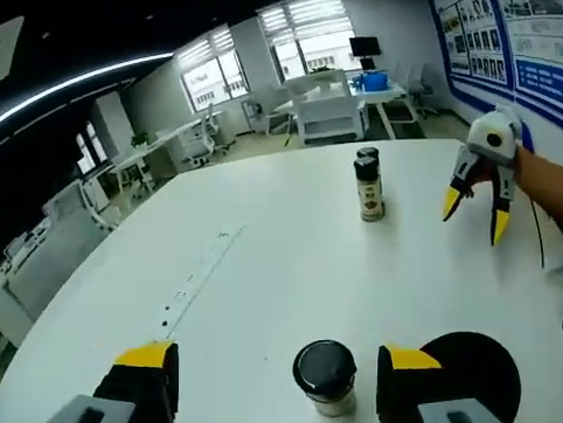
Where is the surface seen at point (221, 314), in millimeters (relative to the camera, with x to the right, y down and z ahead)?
(-88, 150, 330)

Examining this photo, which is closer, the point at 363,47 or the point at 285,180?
the point at 285,180

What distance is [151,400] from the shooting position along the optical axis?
58mm

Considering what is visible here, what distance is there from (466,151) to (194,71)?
567.8 cm

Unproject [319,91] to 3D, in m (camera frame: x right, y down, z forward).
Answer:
(0.320, -1.002, 1.869)

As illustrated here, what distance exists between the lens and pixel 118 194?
434.8cm

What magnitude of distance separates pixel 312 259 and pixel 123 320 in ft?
1.22

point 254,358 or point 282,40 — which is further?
point 282,40

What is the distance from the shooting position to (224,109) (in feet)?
15.78

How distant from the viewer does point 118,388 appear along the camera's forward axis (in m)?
0.06

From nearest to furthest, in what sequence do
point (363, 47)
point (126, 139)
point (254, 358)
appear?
point (254, 358)
point (363, 47)
point (126, 139)

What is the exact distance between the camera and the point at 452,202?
27.3cm

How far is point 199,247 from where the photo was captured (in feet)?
1.65

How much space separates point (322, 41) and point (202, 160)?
301.4 centimetres

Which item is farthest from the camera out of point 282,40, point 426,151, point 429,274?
point 282,40

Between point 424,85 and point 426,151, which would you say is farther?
point 424,85

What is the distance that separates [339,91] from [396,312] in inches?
75.73

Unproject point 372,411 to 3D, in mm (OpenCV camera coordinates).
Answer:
(91, 189, 167)

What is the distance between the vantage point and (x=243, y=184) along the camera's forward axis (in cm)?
73.5

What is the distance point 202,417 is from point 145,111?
672.3 cm

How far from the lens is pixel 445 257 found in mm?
299

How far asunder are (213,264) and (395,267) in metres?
0.32

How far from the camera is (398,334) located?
0.23 metres
